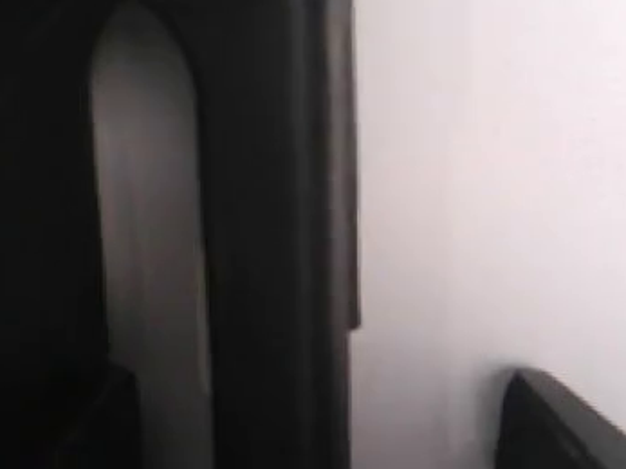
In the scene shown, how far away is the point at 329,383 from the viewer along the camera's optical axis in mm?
84

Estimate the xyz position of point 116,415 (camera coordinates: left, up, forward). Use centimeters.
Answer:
(2.3, -2.1, 10.5)

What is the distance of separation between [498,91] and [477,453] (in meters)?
0.052

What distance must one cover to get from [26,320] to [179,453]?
0.045m

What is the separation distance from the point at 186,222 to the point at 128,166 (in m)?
0.011

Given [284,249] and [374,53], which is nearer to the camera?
[284,249]

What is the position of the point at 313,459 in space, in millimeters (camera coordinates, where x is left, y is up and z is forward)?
(0, -22, 85)

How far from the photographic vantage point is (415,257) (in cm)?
12.4

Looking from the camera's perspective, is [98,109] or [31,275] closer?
[31,275]

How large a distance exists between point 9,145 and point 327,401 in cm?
4.3

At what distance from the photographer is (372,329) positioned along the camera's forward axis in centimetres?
12.8

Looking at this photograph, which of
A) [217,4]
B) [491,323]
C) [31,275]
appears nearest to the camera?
[217,4]

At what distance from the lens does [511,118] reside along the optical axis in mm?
117

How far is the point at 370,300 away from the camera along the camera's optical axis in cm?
12.7

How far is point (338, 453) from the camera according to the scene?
0.284 feet

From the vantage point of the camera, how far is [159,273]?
130mm

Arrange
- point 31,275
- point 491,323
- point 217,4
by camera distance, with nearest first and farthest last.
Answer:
point 217,4 < point 31,275 < point 491,323

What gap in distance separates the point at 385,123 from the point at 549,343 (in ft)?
0.124

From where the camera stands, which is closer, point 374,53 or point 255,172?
point 255,172

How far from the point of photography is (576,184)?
11.7 cm

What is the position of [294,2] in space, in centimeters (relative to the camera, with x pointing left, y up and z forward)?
(0.2, 2.0, 7.6)

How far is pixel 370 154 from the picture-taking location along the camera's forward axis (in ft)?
0.401
